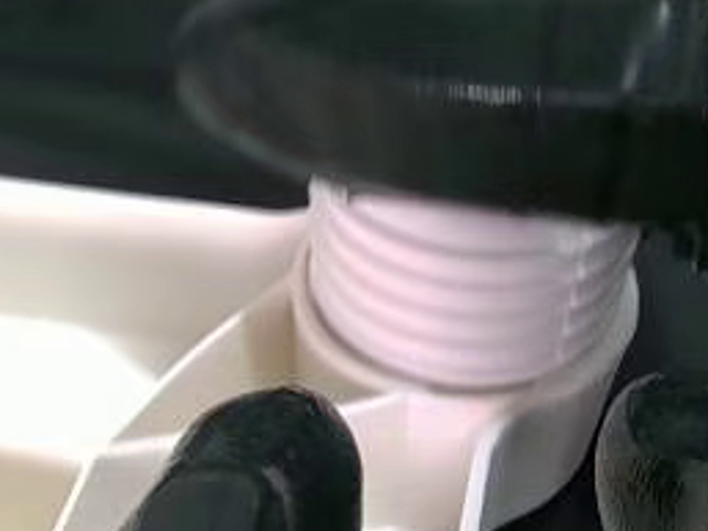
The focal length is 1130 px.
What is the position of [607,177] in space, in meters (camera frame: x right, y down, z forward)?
(0.026, -0.009, 0.115)

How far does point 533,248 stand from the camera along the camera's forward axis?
0.15 metres

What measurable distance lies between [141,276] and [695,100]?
0.413ft

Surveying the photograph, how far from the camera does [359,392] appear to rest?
17.3 centimetres

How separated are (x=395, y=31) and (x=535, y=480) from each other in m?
0.09

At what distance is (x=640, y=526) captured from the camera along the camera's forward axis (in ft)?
0.29

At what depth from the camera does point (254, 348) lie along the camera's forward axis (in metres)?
0.19

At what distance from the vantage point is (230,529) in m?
0.07

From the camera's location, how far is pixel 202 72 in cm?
14.4

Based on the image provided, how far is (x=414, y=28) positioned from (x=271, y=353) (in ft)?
0.27

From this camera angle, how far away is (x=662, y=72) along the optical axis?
0.359ft

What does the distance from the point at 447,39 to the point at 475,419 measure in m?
0.07

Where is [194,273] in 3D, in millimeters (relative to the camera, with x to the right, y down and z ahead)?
(-29, 2, 207)

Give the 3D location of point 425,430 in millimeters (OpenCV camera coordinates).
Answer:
(11, 25, 172)

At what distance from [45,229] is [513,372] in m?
0.09

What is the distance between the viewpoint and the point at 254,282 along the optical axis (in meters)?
0.20

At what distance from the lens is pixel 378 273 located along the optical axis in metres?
0.16
